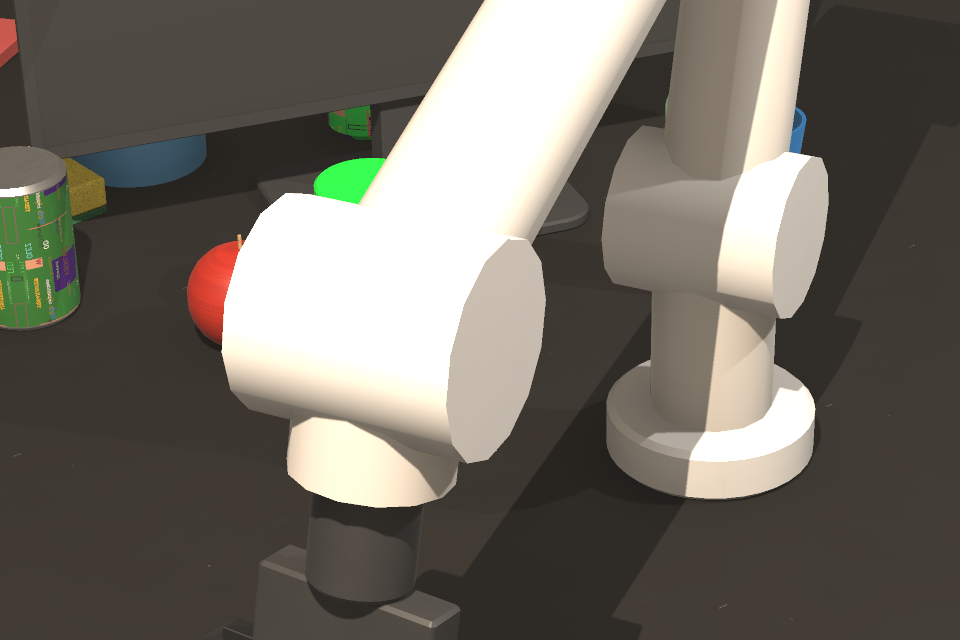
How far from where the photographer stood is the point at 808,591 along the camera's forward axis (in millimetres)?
1486

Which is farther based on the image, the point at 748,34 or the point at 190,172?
the point at 190,172

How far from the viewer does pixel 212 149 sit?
2.013 meters

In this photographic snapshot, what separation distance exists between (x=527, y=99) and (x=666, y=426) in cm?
46.0

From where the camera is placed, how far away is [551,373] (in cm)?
170.5

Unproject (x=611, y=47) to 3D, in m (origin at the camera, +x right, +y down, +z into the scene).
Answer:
(0.062, -0.129, 1.206)

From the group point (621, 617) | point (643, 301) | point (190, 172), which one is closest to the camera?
point (621, 617)

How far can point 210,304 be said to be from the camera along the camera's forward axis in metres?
1.702

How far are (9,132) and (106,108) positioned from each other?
0.281 m

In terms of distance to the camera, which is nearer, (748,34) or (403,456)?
(403,456)

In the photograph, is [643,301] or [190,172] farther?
[190,172]

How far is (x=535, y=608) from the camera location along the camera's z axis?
1476mm

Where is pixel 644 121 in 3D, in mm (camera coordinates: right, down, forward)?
(132, -159, 2043)

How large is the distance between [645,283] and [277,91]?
407mm

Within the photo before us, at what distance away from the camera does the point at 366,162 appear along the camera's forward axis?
1.774 m

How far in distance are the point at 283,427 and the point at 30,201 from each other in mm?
240

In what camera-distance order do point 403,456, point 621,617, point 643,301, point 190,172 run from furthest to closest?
point 190,172
point 643,301
point 621,617
point 403,456

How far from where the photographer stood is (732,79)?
148.2 centimetres

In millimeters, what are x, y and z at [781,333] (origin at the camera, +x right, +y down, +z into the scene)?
(206, 9, 1746)

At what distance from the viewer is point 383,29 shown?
184.0 centimetres

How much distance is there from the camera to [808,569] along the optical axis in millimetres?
1505

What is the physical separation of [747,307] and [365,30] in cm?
44.6

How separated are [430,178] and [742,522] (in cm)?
49.7
